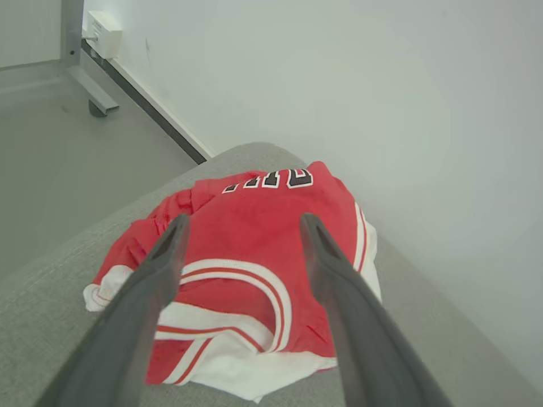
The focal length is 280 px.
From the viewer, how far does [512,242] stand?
53.6 cm

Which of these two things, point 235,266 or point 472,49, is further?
point 472,49

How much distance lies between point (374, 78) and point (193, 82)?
41.3cm

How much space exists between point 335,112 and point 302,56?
0.414 feet

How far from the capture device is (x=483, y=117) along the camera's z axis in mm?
480

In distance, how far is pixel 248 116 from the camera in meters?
0.647

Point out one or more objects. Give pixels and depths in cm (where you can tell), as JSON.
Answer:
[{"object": "garment", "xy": [247, 265], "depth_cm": 19.2}, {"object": "metal frame leg", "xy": [82, 85]}, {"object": "white wall box", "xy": [104, 34]}]

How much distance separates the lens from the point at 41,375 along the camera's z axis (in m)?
0.162

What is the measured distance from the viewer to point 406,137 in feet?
1.762

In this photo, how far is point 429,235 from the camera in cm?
59.2

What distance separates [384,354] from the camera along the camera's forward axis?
2.43 inches

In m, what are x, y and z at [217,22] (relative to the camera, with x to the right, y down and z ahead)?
(-0.115, -0.387, 0.584)

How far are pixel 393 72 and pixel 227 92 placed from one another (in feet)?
1.137

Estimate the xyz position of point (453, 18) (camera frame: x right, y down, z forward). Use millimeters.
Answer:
(278, -282, 444)

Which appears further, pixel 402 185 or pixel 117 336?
pixel 402 185

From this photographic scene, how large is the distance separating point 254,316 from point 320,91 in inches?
19.27

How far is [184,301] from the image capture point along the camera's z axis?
0.174 metres

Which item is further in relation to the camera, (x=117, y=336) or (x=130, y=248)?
(x=130, y=248)
